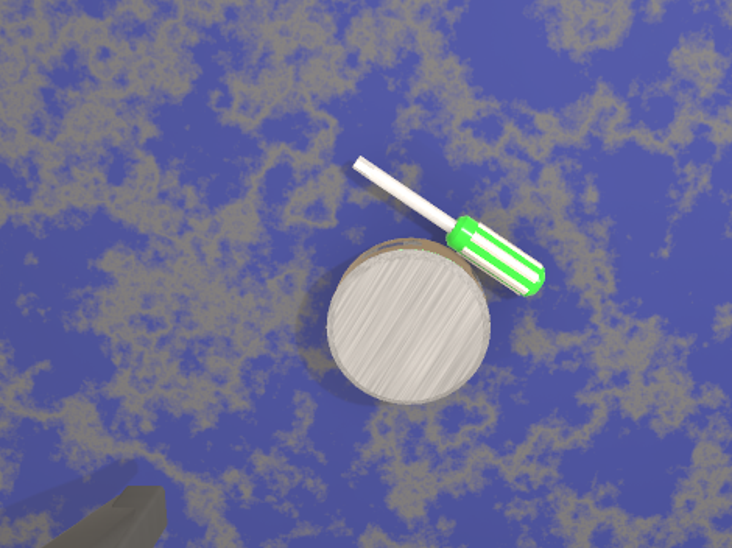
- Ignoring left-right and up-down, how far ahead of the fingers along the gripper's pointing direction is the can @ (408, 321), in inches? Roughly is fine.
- 9 in
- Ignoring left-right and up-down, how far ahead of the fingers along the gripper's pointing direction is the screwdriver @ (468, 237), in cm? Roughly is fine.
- 25 cm
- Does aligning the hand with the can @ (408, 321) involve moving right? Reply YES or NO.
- NO
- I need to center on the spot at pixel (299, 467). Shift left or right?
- left
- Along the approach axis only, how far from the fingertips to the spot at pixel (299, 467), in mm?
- 275 mm
